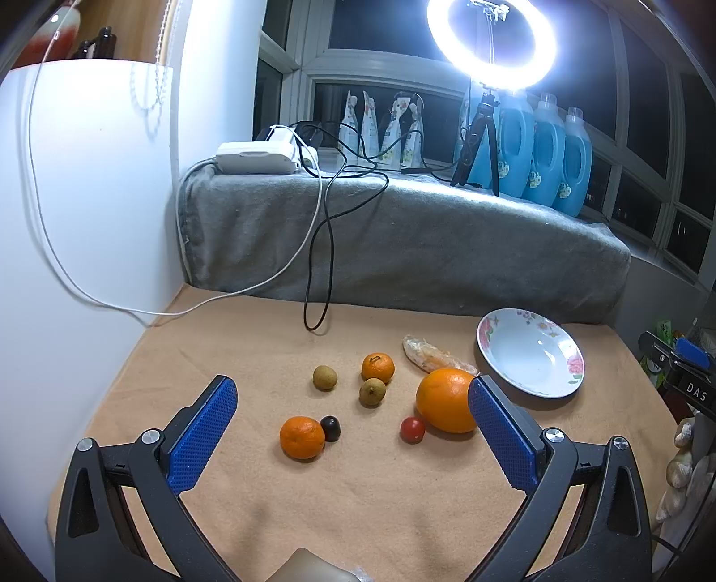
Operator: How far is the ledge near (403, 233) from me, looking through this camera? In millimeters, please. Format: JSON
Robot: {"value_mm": 359}
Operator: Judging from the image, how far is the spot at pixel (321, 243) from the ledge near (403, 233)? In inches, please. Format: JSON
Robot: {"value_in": 4}
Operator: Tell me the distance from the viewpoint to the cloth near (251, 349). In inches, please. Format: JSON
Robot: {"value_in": 13}
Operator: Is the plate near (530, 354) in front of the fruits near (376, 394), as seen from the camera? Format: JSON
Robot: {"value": false}
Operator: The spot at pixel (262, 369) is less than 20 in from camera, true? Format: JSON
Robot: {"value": true}
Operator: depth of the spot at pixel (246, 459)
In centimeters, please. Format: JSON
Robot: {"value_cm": 20}
